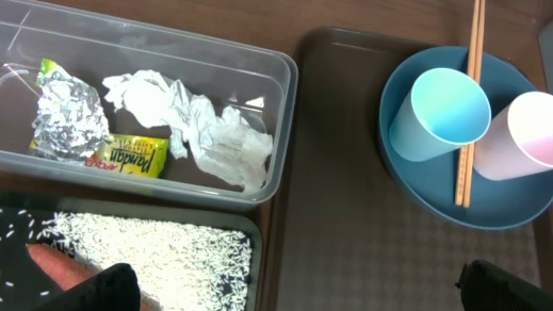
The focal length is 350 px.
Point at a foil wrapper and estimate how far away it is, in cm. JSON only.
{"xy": [71, 121], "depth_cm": 32.7}
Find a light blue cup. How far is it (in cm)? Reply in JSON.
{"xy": [442, 118], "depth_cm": 36.1}
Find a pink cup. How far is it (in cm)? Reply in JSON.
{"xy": [533, 142], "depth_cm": 35.8}
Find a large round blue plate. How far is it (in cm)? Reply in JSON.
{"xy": [509, 201], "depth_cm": 36.0}
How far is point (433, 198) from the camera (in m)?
0.368
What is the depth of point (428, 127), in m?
0.376
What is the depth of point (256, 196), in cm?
25.4
